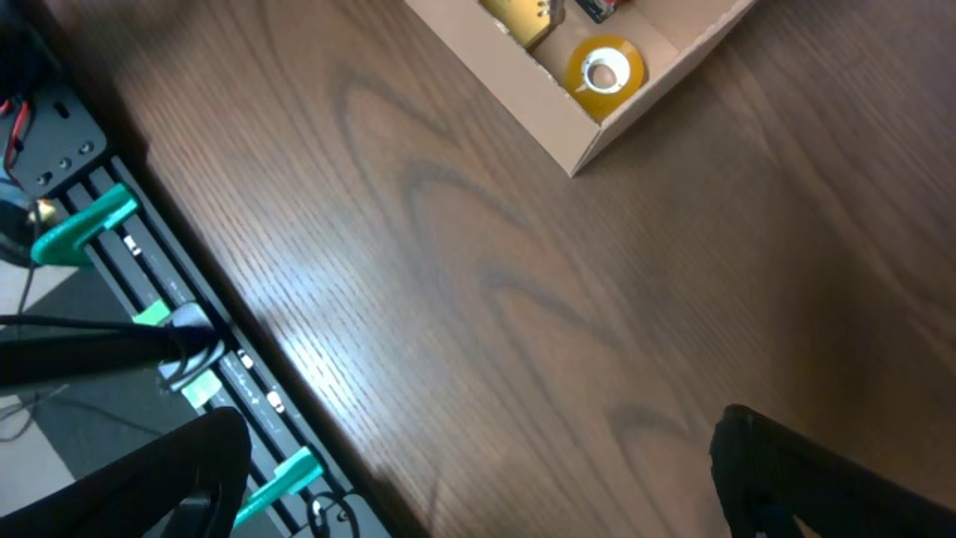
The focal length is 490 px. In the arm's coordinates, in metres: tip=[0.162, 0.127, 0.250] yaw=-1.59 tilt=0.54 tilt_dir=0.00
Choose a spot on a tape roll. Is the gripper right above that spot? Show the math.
Tape roll: pixel (605, 75)
Where the gripper would land: (479, 353)
Offset right in the image ~ 0.095 m
Offset up in the image ~ 0.209 m
Image right, in the arm's axes = (cos(yaw), sin(yaw)) = (cos(-1.59), sin(-1.59)) = (-0.019, -1.000)
Image up, in the arm's axes = (-sin(yaw), cos(yaw)) = (1.000, -0.019)
Move = offset right * image right + offset up * image up = 0.095 * (-0.019, -1.000) + 0.209 * (1.000, -0.019) = (0.207, -0.099) m
Goal = tip + move = (0.162, 0.127) + (0.207, -0.099) = (0.369, 0.028) m
Length of the move = sqrt(0.207**2 + (-0.099)**2) = 0.229 m
Lined up (within 0.02 m)? 0.229 >= 0.02, so no
